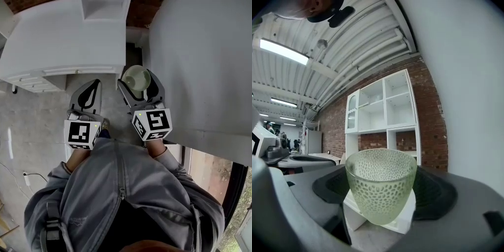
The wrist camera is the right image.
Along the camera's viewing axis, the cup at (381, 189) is 4.6 cm out.
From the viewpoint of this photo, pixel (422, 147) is 77.8 cm away.
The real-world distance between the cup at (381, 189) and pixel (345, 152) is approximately 172.6 cm.
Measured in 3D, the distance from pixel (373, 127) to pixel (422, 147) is 72.7 cm.
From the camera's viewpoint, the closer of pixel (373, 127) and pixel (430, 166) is pixel (430, 166).
